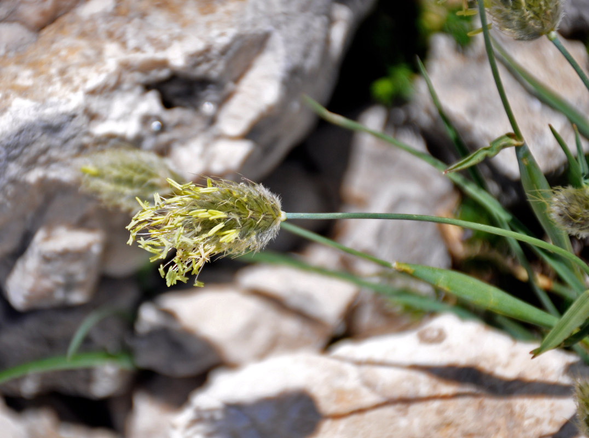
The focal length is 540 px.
The gray rock at (393, 195) is approximately 2.9 centimetres in width.
The width across the pale green floret at (206, 224) works out to 1.5 centimetres.
